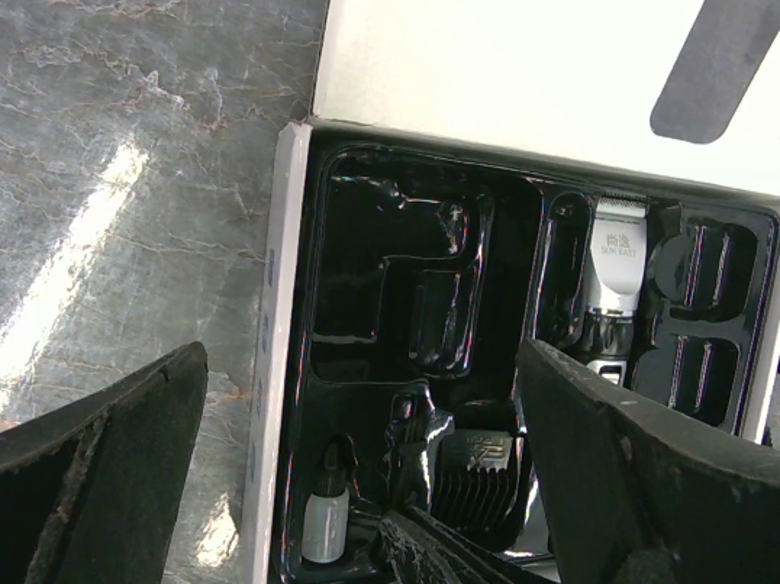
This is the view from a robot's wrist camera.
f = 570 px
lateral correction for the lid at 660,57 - Right
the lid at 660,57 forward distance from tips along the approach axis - 13.6 centimeters
